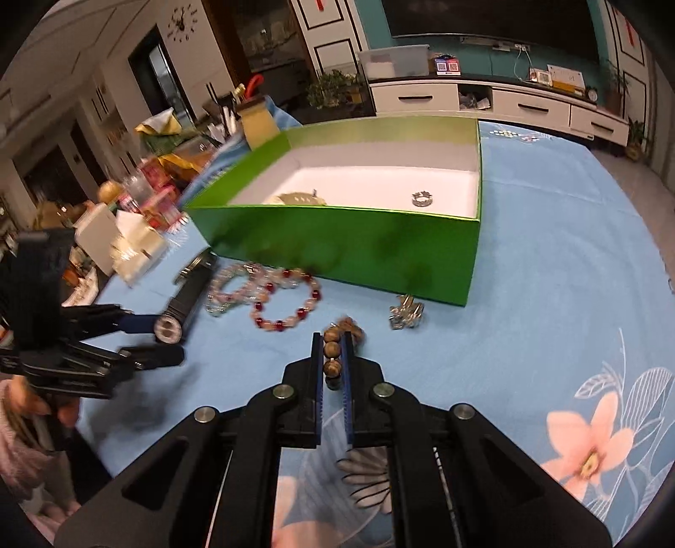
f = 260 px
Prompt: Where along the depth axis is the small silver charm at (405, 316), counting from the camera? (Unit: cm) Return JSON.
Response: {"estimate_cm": 16.8}

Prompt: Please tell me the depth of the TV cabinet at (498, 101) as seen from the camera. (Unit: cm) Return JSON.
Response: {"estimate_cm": 113.9}

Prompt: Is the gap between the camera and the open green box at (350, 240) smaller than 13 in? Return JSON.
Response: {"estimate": true}

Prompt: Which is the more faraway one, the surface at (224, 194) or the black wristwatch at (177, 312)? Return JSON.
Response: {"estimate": "surface at (224, 194)"}

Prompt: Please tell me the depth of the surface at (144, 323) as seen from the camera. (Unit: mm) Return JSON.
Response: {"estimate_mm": 191}

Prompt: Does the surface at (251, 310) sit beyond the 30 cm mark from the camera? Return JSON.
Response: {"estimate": false}

